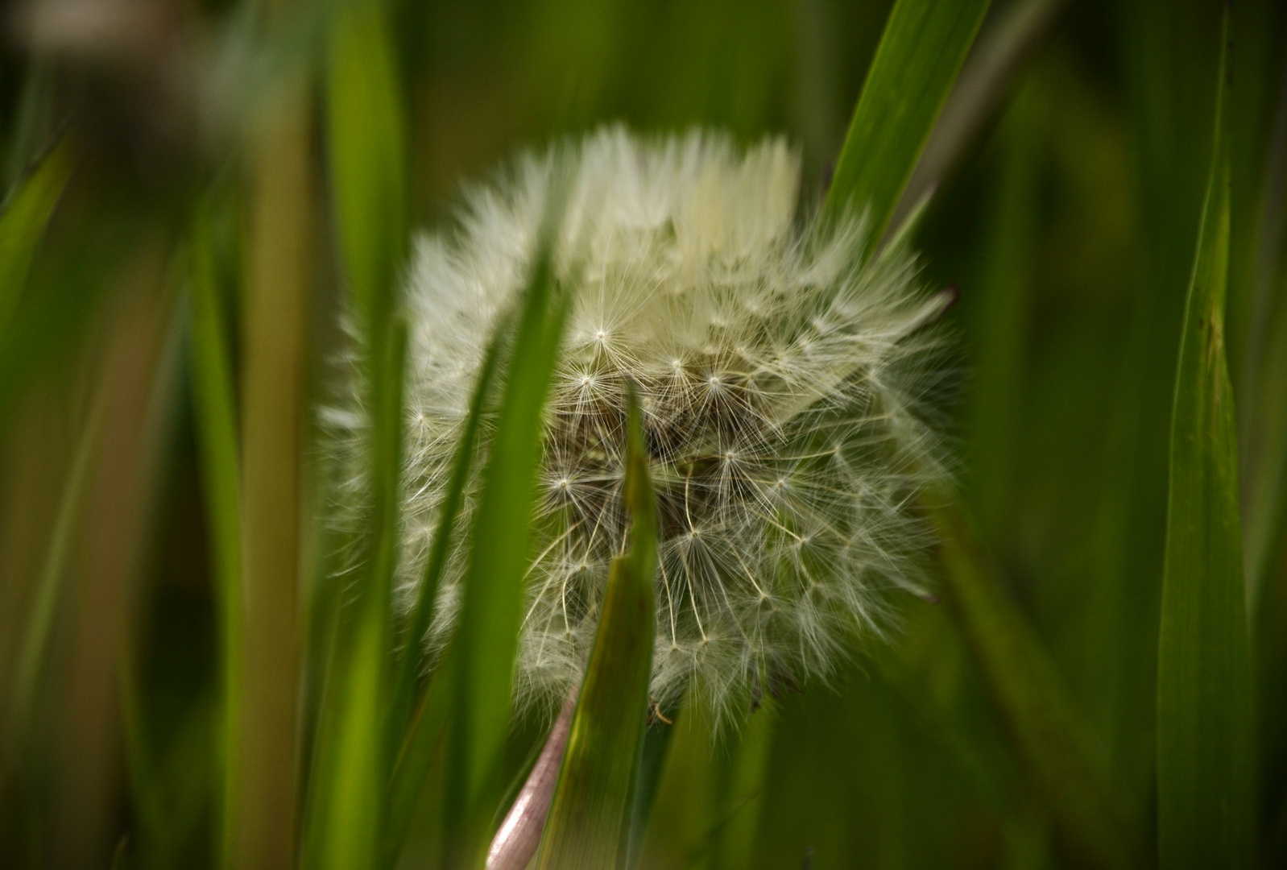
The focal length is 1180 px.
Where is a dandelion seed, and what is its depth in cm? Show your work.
Pixel: (717, 402)
Opposite edges: (563, 150), (820, 674)
Size in the image = sqrt((820 - 563)^2 + (674 - 150)^2) = 584 px
Real size: about 3.8 cm
Depth = focal length * real size / size in the image = 1180 * 3.8 / 584 = 7.7 cm
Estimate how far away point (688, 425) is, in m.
0.075
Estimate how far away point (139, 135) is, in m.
0.060
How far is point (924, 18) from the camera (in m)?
0.069
